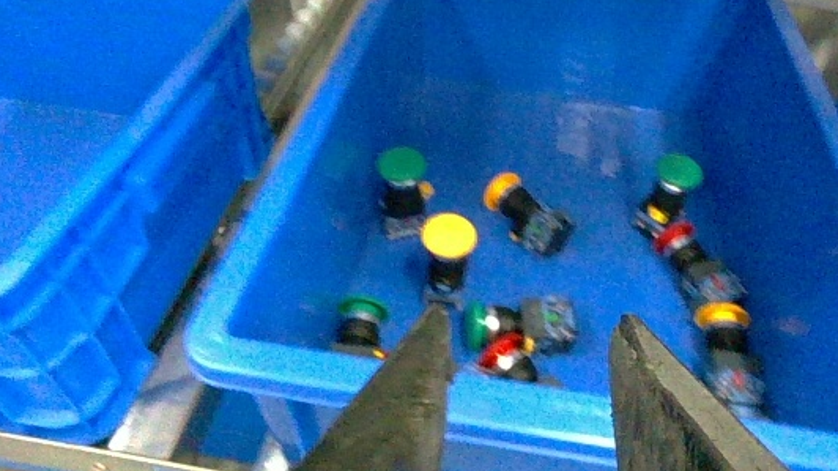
With the gripper opened to 87 mm, will the yellow button at (449, 235) fit between the fingers? (Y/N)
Y.

distance the smooth-fronted blue bin at (60, 314) and the yellow button at (449, 235)
In millimetres, please. Reply in plain English.
Straight line: 242 mm.

Let me know the depth of the yellow button at (449, 235). In millimetres, please. Reply in plain English.
The yellow button at (449, 235) sits about 460 mm away.

Can you tell how far the smooth-fronted blue bin at (60, 314) is from the camera? In millimetres, please. Reply in plain English.
It's 331 mm away.

